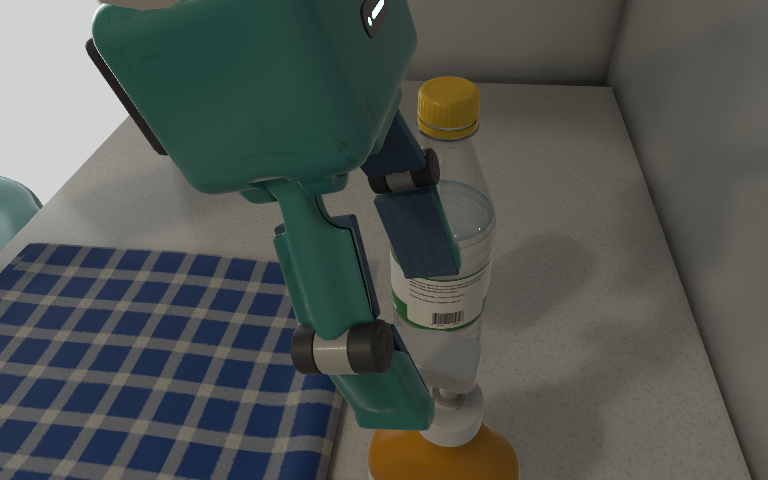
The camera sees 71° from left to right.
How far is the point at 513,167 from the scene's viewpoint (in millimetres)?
589

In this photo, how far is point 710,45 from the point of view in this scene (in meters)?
0.44

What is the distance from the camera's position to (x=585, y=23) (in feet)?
2.31

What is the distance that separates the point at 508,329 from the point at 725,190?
0.19 meters

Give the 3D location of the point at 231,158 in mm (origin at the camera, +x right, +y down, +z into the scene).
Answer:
(-35, -19, 125)

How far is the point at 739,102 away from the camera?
38.7 centimetres

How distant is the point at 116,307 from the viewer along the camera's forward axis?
454 mm

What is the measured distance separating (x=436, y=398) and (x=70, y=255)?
0.41 m

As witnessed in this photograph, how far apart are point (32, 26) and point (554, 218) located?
0.80 metres

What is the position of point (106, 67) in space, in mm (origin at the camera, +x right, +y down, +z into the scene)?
(-72, -45, 141)

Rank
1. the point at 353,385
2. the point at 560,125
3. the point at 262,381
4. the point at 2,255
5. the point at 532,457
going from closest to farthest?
the point at 353,385 → the point at 532,457 → the point at 262,381 → the point at 2,255 → the point at 560,125

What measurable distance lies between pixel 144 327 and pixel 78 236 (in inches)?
6.20

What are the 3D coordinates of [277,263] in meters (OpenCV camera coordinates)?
(-0.095, 0.021, 0.482)

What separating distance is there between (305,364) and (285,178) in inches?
2.09

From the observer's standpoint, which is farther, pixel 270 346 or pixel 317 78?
pixel 270 346

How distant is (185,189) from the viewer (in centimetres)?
58.0

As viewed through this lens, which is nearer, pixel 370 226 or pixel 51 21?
pixel 370 226

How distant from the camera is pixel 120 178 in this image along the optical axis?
599 mm

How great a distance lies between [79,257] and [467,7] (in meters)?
0.55

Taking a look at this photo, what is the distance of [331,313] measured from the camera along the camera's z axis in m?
0.14

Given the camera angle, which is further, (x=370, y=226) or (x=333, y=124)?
(x=370, y=226)

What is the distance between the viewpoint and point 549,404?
1.245ft

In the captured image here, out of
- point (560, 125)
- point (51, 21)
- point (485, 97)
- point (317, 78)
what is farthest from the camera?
point (51, 21)
